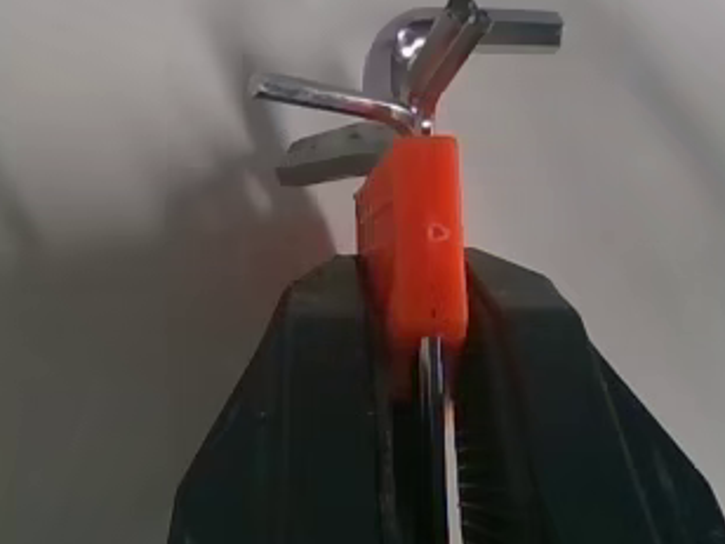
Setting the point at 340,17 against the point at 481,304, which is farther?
the point at 340,17

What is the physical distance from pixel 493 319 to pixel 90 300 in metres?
0.046

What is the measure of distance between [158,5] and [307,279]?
0.183 feet

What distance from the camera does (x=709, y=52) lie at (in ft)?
0.680

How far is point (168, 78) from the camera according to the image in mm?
119

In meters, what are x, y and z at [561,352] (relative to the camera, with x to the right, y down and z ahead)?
(0.016, 0.006, 0.077)

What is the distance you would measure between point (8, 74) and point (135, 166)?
1.8 cm

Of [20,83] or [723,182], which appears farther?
[723,182]

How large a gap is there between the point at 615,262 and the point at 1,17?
9.8 centimetres

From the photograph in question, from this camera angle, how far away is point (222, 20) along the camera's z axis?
128 millimetres

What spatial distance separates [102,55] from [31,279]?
0.032 meters

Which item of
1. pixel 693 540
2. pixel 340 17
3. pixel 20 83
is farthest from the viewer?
pixel 340 17

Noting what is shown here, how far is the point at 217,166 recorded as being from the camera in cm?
11.8

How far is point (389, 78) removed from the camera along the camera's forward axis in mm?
116

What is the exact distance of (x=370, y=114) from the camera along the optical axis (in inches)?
4.42

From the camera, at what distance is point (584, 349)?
3.11 inches

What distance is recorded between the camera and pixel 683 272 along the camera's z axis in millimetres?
160

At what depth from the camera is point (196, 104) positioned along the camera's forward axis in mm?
120

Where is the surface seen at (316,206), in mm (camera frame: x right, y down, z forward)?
(-6, -9, 124)

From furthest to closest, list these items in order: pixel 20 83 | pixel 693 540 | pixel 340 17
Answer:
pixel 340 17 → pixel 20 83 → pixel 693 540

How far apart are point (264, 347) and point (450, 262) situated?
0.062ft

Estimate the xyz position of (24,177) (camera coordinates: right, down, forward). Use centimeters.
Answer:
(-3.8, -1.1, 10.3)

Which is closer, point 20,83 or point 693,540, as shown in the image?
point 693,540
